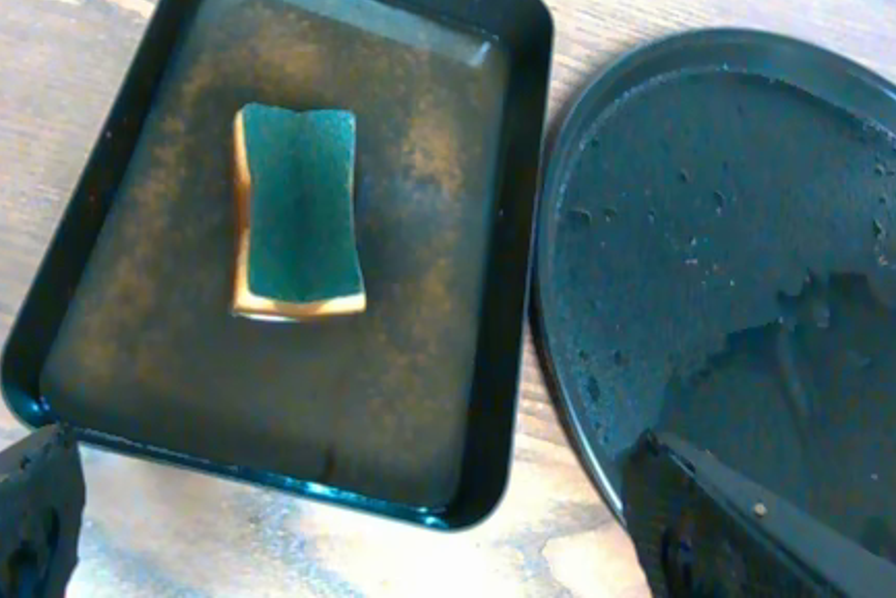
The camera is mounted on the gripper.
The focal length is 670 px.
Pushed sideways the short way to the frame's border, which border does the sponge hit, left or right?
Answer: left
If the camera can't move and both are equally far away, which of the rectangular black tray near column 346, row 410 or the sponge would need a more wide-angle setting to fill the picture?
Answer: the rectangular black tray
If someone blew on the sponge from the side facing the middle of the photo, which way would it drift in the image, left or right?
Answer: left
